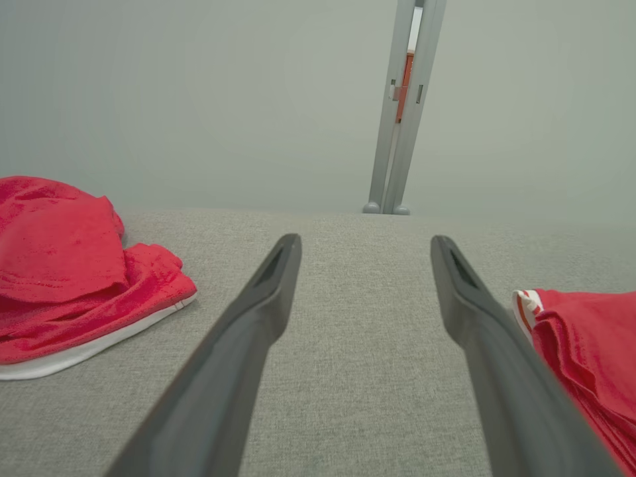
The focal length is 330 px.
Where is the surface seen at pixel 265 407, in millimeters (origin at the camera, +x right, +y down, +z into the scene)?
(-29, 97, 192)

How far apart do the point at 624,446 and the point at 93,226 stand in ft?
1.274

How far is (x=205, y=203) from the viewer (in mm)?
720

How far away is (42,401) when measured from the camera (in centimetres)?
19.3

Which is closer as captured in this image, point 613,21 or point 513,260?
point 513,260

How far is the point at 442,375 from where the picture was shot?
209 mm

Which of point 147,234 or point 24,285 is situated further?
point 147,234

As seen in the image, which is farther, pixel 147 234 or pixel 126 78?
pixel 126 78

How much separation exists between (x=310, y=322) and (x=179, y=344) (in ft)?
0.289

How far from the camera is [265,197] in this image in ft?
2.361

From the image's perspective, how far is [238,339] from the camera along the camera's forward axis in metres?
0.073

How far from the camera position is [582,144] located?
65.9 centimetres

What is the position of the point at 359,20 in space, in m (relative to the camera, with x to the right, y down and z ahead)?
(0.072, -0.383, 0.546)

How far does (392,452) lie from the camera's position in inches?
6.80

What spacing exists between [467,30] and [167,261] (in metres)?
0.624

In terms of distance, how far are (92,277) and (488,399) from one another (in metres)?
0.260

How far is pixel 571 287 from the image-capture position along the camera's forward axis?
0.967ft

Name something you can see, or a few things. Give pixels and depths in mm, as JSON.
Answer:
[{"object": "grey post", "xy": [411, 106], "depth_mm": 620}]
